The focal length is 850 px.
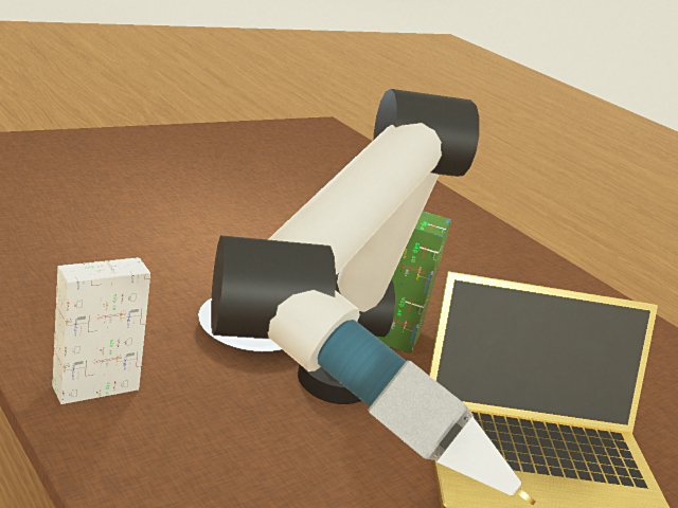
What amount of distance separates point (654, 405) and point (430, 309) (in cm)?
38.1

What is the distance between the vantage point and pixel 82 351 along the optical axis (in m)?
1.02

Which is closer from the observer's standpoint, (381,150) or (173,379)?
(381,150)

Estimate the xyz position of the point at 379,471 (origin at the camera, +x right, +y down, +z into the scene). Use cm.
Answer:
(5.0, 26.8, 104.4)

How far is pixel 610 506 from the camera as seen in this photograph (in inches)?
41.32

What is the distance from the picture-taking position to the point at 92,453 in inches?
38.52

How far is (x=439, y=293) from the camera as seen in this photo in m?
1.49

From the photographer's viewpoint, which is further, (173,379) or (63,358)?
(173,379)

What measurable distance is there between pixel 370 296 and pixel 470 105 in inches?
11.67

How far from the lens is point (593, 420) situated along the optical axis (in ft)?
3.92

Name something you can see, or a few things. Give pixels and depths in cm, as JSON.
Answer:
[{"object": "laptop", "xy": [547, 392], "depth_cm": 118.4}, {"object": "box", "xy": [416, 280], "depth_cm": 124.5}]

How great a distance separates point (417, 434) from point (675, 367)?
95.4 cm

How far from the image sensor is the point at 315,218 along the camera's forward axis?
0.73 meters

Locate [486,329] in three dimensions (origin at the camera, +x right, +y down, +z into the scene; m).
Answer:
(0.204, 0.104, 1.168)

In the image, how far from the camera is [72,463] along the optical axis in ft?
3.15

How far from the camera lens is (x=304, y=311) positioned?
666 millimetres

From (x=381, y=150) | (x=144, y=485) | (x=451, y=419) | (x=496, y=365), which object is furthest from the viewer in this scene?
(x=496, y=365)

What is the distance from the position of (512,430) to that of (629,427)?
0.602 feet
